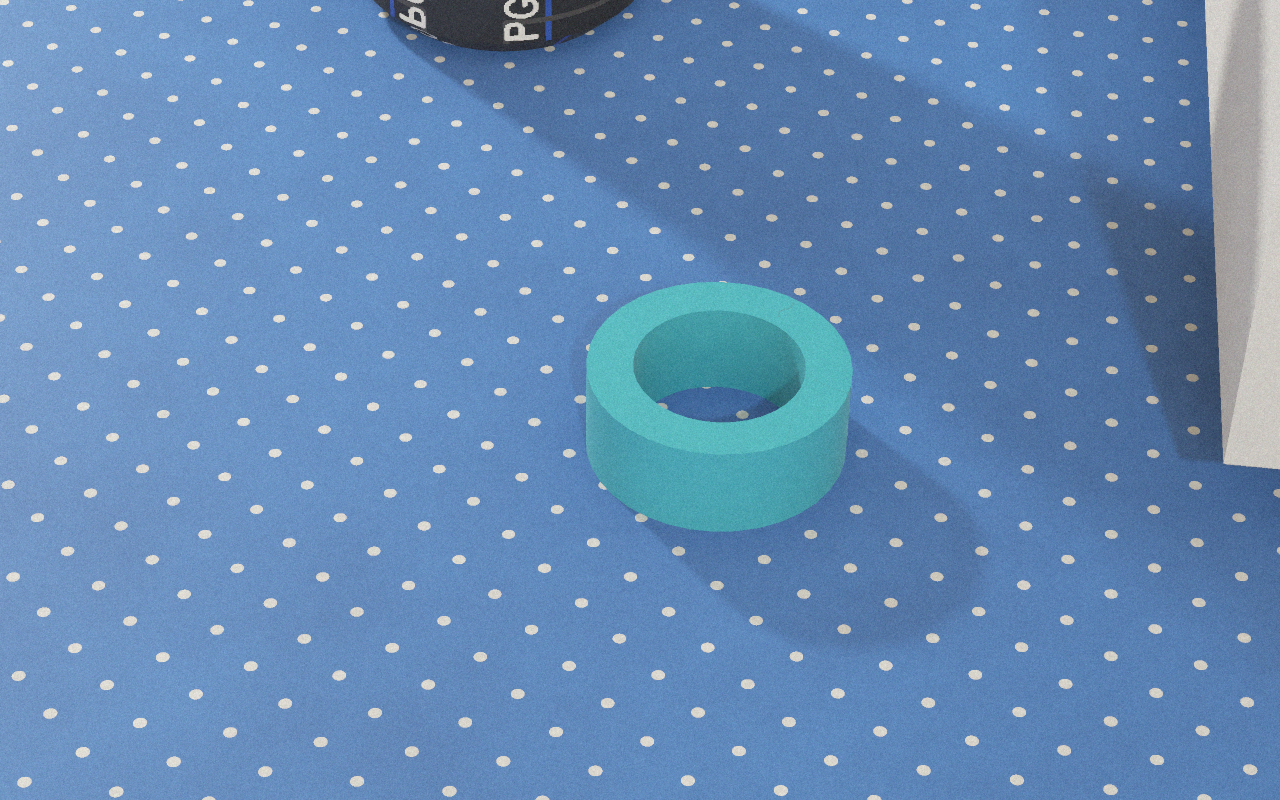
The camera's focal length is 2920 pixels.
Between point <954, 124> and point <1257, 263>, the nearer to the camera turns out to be point <1257, 263>.
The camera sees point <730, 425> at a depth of 526 mm.
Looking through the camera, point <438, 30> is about 641 mm away.
